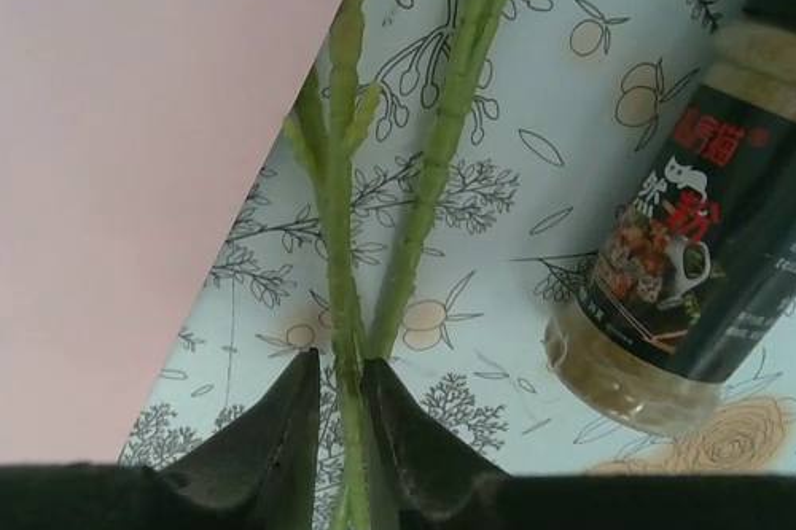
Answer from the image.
How far is the paper at (66, 83) from where the fingertips are?
[1] 130 mm [2] 83 mm
=> 2
